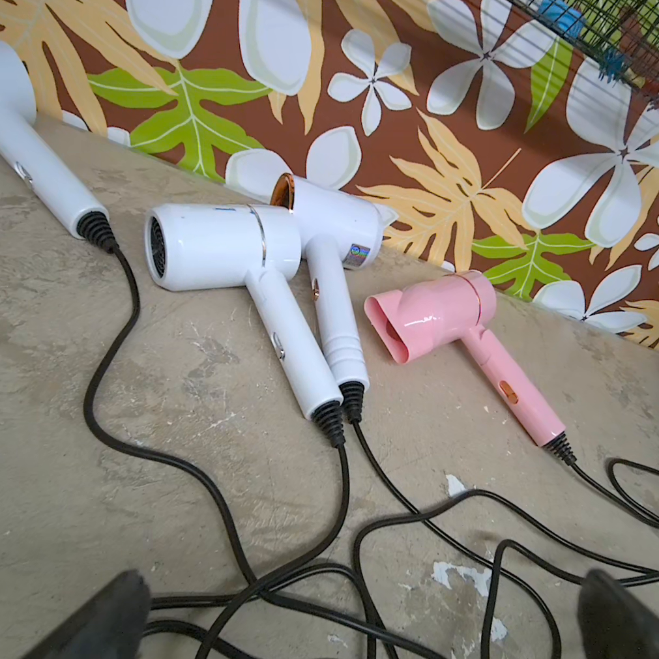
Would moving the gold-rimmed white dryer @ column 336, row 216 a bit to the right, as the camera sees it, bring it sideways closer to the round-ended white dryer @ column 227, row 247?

No.

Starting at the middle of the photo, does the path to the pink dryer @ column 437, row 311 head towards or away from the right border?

Towards.

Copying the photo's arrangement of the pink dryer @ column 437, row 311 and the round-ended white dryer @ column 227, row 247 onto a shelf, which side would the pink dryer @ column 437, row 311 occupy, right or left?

Right.

